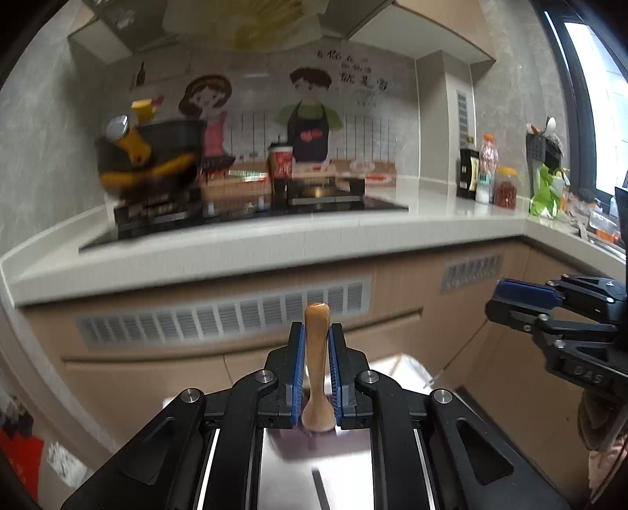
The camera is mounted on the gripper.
Prompt: Which is nearer to us in this shot, the red cup at (281, 163) or the black pan at (153, 157)? Tell me briefly.
Response: The nearer one is the black pan.

Prompt: Find the depth of the surface at (414, 179). Tell me briefly.
Response: The surface at (414, 179) sits about 1.013 meters away.

Prompt: what depth is the surface at (487, 126) at
Tell me briefly.
Response: Estimated at 0.725 meters.

Prompt: Between the surface at (296, 63) and the surface at (423, 175), how much farther out is the latter? Tell me briefly.
Response: Around 0.307 meters, I think.

Prompt: Measured from the camera, is the surface at (387, 370) farther than the surface at (150, 135)?
Response: yes

Prompt: Give me the range from the camera to the surface at (195, 332). Tell me briefly.
Response: The surface at (195, 332) sits about 0.365 meters away.

